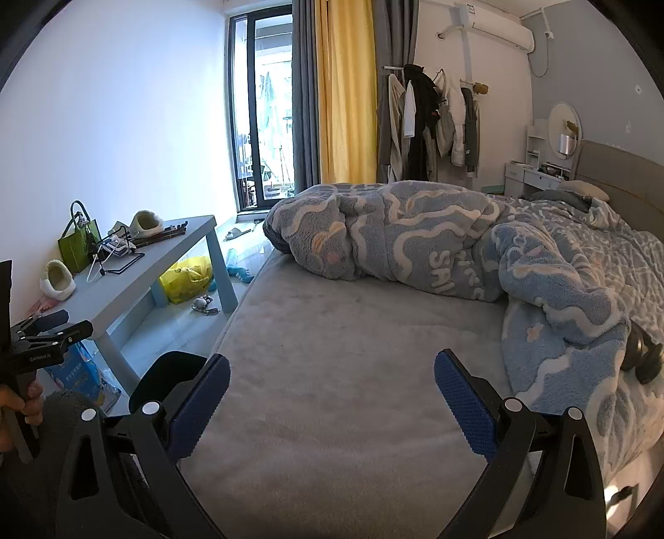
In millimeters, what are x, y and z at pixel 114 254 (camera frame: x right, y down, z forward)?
(-782, -90, 668)

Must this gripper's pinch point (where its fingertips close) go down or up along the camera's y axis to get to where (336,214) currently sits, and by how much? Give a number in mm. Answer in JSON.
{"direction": "up", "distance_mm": 162}

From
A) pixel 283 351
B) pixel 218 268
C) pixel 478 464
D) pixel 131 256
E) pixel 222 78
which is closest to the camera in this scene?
pixel 478 464

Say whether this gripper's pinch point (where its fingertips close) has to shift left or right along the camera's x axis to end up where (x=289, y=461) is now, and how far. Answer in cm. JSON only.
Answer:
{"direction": "left", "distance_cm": 4.2}

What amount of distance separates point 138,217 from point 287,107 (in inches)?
75.77

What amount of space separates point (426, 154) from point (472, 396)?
2.018m

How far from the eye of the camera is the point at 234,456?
7.72 inches

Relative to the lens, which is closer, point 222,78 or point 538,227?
point 538,227

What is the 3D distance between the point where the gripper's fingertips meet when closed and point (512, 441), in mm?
97

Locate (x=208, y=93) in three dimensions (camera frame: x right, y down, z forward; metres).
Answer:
(-1.018, -1.542, 1.509)

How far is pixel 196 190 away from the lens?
1632 mm

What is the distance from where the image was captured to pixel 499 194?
2.029 metres

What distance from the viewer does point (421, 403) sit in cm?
25.6

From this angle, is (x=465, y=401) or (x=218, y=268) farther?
(x=218, y=268)

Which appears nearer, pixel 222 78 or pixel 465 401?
pixel 465 401

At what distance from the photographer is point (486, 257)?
0.428m

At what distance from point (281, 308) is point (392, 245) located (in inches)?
9.04

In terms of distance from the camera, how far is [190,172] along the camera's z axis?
1.507 metres

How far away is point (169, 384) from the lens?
53.0 centimetres

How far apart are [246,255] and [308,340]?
1.477m

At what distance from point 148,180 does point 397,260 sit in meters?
1.408

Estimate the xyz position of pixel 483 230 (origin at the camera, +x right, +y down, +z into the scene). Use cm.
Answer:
(33.2, -10.8, 47.8)

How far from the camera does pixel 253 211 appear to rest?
95.51 inches

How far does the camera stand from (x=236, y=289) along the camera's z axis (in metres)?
1.314

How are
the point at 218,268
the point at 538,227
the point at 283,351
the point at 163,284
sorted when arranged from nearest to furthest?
the point at 283,351 < the point at 538,227 < the point at 218,268 < the point at 163,284

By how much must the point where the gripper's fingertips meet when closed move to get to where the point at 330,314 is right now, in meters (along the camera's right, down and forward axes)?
(-0.003, 0.020, 0.282)

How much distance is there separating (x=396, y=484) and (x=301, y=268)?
44.8 cm
